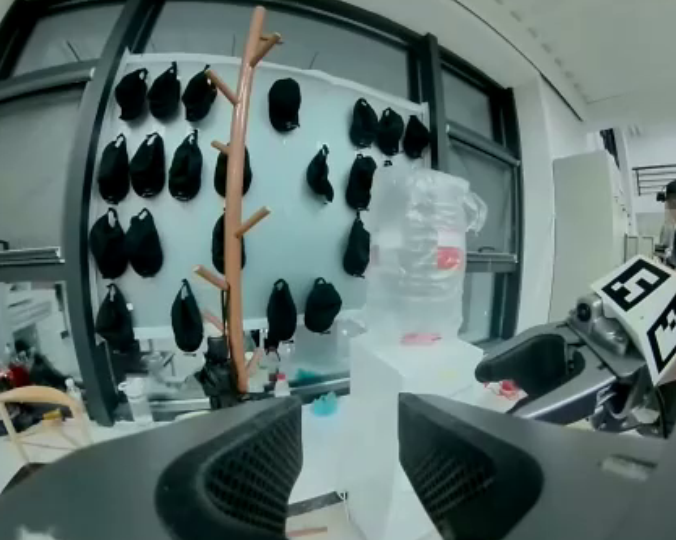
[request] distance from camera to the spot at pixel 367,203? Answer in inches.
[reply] 46.5 in
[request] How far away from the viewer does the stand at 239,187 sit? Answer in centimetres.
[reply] 47.1 cm
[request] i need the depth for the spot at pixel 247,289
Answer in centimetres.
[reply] 102.6 cm
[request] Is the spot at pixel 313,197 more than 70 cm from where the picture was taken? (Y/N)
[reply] Y
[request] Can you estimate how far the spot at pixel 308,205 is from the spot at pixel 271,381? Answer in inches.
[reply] 36.9 in
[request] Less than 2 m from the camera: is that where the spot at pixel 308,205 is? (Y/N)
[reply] Y
